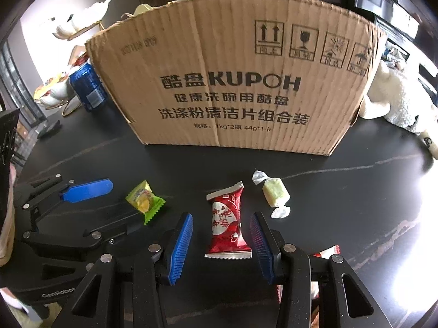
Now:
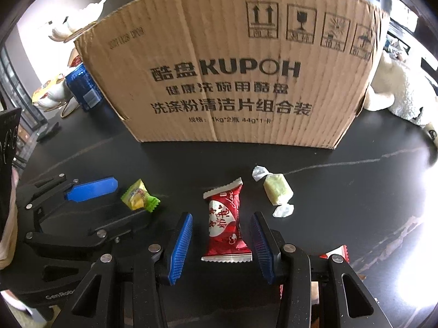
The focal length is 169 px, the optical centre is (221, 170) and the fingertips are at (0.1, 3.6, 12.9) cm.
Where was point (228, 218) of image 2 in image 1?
[230, 218]
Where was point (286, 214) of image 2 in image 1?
[282, 216]
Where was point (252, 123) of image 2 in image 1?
[253, 131]
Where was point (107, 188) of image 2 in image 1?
[102, 189]
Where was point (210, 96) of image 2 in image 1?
[216, 104]
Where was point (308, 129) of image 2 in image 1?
[305, 137]
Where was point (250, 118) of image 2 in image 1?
[252, 126]
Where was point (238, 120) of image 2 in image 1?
[241, 127]
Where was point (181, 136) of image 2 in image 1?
[185, 140]
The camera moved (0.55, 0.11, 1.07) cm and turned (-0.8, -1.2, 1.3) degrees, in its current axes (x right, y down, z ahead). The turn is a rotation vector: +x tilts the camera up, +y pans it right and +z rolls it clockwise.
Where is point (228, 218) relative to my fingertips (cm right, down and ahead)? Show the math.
In image 1: (230, 218)
Lens distortion: small
With the camera's turn undone = (230, 218) rotated by (0.8, 1.2, -1.3) degrees = (235, 215)
Shift in x = 235 − 228 = 7 px, too small to triangulate
Estimated depth ≈ 11.5 cm
Right of the camera = (x − centre x) × depth / focal length = (228 − 221) × 11.5 / 169 = 0.5 cm
Down from the camera = (y − centre y) × depth / focal length = (218 − 170) × 11.5 / 169 = 3.3 cm
From the fingertips = (right, down, depth) − fingertips = (0.5, 3.3, 11.5) − (0.1, 3.6, 12.9) = (0.4, -0.3, -1.4) cm
Would closing now pinch that exact spot? yes
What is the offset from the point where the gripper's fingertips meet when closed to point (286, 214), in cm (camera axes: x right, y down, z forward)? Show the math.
In image 1: (282, 216)
Lens distortion: small
With the camera's turn undone = (282, 216) rotated by (0.8, 1.2, -1.3) degrees = (287, 212)
Shift in y = 212 − 214 = -2 px, too small to triangulate
Estimated depth ≈ 12.2 cm
Right of the camera ≈ 5.0 cm
Down from the camera ≈ 3.4 cm
From the fingertips = (right, down, depth) − fingertips = (5.0, 3.4, 12.2) − (0.1, 3.6, 12.9) = (4.9, -0.2, -0.7) cm
Would closing now pinch that exact spot? maybe
